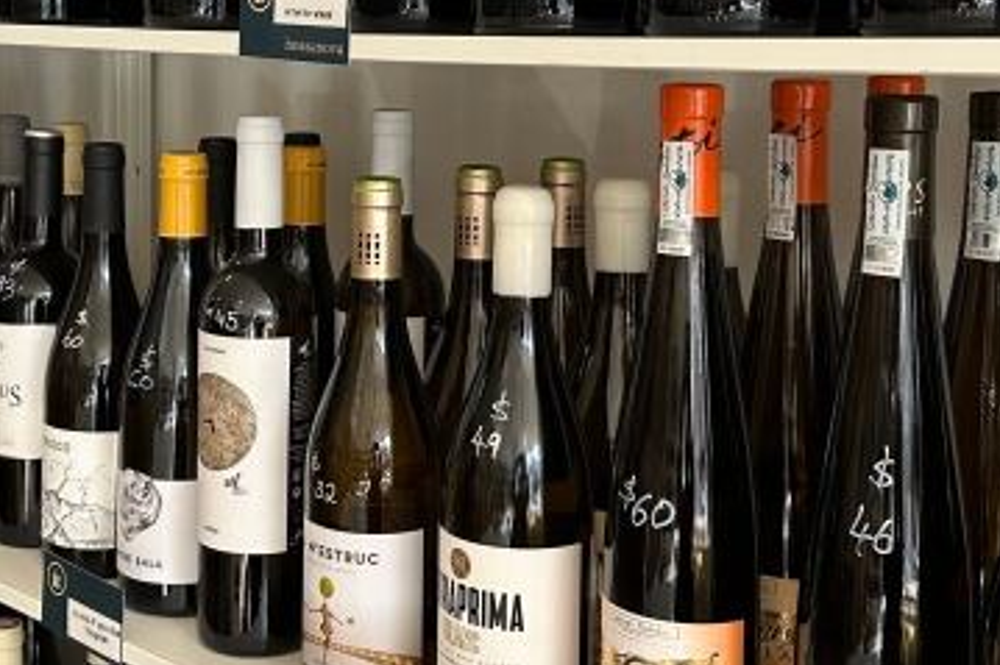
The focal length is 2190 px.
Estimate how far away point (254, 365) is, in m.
1.283
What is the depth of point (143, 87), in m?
1.867
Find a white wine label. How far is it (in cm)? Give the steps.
Position in the image: (246, 443)
Edge pixels: (240, 338), (246, 552)
Span in pixels = sqrt((246 - 240)^2 + (552 - 338)^2) = 214 px
True span ≈ 12.6 cm
Depth = focal length * true span / span in pixels = 2190 * 12.6 / 214 = 128.9 cm
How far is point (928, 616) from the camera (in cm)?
106.0
